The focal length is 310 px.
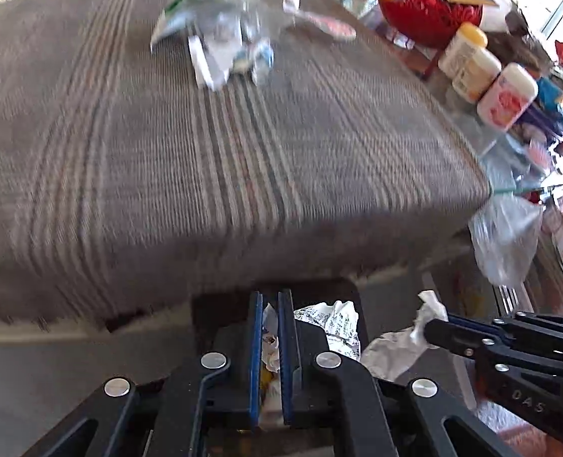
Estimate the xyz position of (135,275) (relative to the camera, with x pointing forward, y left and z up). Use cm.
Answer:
(19.1, 9.8, -3.2)

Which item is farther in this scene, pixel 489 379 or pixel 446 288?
pixel 446 288

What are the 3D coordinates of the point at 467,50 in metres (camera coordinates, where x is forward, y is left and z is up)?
(0.360, -0.294, 0.276)

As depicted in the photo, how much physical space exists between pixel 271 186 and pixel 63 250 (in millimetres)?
135

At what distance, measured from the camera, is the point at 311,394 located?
0.232 ft

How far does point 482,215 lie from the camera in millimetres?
426

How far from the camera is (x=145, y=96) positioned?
21.2 centimetres

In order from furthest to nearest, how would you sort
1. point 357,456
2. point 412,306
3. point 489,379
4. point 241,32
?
point 412,306 > point 241,32 > point 489,379 > point 357,456

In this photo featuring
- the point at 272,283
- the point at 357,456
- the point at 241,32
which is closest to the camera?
the point at 357,456

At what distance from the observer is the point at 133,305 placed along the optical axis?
254 millimetres

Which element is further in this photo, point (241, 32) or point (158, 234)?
point (241, 32)

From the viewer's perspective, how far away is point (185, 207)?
17.5 centimetres

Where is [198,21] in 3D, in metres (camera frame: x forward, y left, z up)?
(0.244, 0.079, 0.201)

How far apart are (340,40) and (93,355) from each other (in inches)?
23.89

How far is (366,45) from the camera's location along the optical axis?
1.204 feet

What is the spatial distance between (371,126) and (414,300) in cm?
50.6

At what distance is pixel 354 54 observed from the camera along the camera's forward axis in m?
0.338

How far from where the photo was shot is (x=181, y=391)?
65 millimetres

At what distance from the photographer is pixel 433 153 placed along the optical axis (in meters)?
0.272

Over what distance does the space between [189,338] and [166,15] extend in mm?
463

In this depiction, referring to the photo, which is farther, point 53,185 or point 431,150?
point 431,150

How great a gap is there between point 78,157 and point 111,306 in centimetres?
13.8

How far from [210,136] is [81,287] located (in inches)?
5.59
